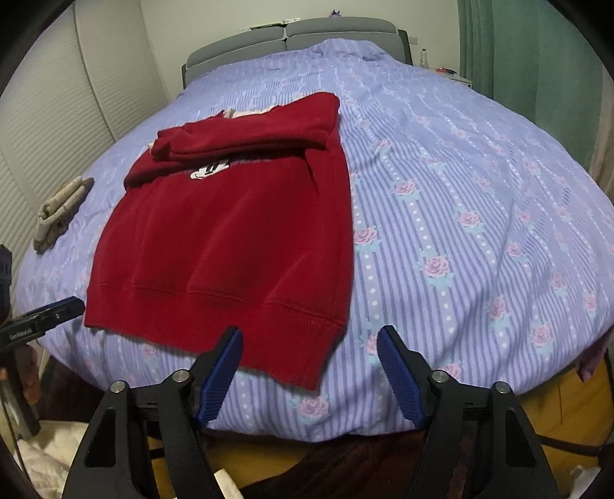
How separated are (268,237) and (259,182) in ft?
0.23

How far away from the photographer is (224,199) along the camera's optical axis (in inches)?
8.58

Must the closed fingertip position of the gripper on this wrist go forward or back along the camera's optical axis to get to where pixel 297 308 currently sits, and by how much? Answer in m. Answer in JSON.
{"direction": "forward", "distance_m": 0.028}

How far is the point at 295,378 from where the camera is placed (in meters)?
0.14

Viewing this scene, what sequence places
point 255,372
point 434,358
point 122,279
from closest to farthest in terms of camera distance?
point 434,358
point 255,372
point 122,279

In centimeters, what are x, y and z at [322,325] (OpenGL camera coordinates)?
(0.8, -3.9, -15.0)

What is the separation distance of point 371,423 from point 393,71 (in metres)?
0.94

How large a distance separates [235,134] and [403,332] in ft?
0.91

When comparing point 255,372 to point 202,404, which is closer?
point 202,404

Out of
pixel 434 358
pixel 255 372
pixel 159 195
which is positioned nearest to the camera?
pixel 434 358

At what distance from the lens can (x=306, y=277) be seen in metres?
0.17

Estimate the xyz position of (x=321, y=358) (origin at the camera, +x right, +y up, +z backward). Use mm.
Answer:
(7, -58, -141)

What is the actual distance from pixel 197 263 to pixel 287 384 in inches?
4.91

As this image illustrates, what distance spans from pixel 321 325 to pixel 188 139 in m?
0.30

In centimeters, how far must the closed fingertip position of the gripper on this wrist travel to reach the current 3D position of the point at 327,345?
2.2

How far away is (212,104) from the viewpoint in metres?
0.52

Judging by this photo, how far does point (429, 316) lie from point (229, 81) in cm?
133.1

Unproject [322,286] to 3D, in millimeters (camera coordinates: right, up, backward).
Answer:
(9, -14, -162)

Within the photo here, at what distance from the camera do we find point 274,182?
0.715 ft

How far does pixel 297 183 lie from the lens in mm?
216

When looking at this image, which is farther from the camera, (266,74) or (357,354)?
(266,74)

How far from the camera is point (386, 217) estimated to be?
0.19 meters

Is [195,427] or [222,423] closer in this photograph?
[195,427]

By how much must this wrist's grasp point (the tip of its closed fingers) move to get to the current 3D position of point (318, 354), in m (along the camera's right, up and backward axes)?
(0.004, -0.019, -0.012)

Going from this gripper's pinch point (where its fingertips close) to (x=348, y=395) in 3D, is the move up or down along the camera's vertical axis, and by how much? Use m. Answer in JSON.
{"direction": "down", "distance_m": 0.051}

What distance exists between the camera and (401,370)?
0.264ft

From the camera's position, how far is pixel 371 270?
16.9cm
